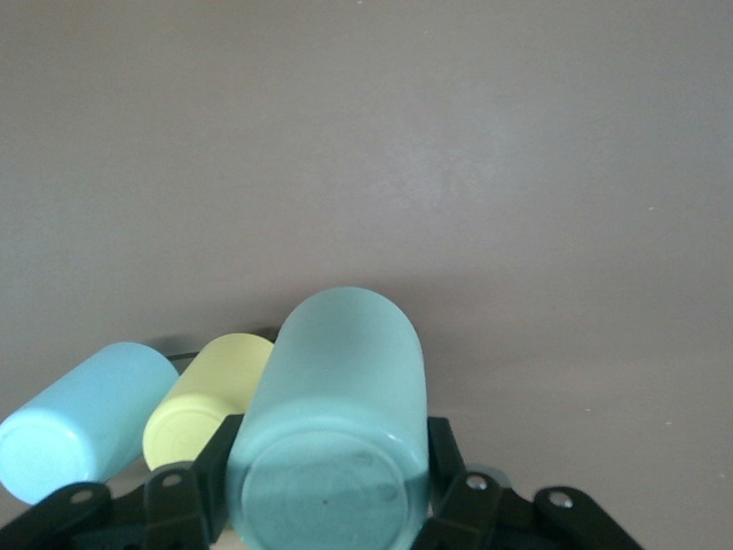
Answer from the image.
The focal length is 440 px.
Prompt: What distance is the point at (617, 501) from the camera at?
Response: It's about 38.6 cm away.

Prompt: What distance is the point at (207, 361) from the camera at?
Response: It's about 25.5 cm away.

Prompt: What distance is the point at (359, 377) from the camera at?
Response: It's about 13.2 cm away.

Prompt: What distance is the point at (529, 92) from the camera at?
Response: It's about 35.3 cm away.

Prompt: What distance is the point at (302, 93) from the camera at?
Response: It's about 36.0 cm away.

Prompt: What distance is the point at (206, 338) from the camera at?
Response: It's about 38.6 cm away.

